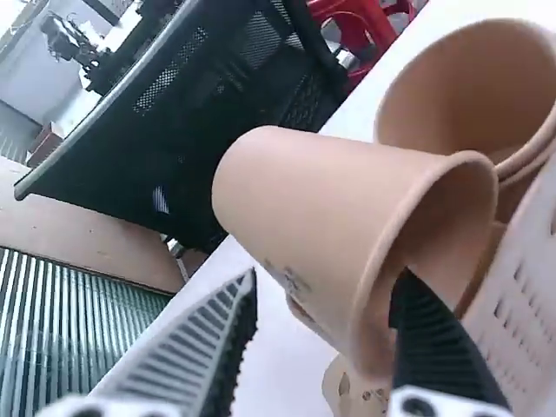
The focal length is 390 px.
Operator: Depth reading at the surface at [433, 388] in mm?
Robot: 77 millimetres.
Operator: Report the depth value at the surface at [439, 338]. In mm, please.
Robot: 90 millimetres.
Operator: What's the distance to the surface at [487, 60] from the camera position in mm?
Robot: 173 millimetres.
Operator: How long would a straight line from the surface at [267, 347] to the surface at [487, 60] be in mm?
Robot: 263 millimetres.
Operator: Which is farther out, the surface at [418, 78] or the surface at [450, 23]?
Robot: The surface at [450, 23].
